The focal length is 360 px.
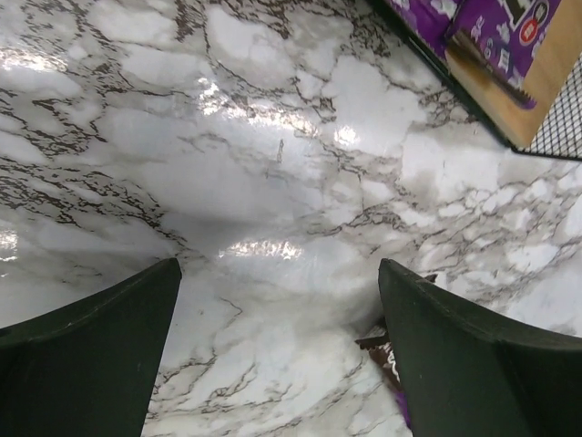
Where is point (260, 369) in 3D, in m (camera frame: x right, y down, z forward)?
(-0.016, 0.082, 0.193)

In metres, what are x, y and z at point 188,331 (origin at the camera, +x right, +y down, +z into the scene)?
(-0.048, 0.053, 0.166)

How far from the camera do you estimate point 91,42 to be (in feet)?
0.389

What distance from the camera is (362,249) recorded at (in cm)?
20.2

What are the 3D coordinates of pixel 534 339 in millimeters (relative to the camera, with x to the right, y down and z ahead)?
(46, 23, 66)

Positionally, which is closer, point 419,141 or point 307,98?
point 307,98

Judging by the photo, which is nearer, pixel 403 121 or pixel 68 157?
pixel 68 157

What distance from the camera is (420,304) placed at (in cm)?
10.1

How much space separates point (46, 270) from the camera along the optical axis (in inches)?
5.18

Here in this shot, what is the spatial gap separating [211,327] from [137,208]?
2.66 inches

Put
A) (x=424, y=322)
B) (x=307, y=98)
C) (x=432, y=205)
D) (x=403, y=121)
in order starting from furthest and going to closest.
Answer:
1. (x=432, y=205)
2. (x=403, y=121)
3. (x=307, y=98)
4. (x=424, y=322)

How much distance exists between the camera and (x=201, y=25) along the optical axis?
132 millimetres

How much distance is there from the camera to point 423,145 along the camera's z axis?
0.200 m

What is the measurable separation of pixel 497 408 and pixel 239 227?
0.120 metres

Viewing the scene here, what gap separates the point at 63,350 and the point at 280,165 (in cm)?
11.2

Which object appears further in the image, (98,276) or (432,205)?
(432,205)

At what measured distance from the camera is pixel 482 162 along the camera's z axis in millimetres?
228

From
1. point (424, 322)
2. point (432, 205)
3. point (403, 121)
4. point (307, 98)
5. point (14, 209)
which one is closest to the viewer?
point (424, 322)

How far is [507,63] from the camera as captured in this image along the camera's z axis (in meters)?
0.168

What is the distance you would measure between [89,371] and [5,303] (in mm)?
71

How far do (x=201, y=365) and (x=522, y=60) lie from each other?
0.218 meters

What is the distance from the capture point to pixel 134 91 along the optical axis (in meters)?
0.128

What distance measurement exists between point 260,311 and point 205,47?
0.122 m
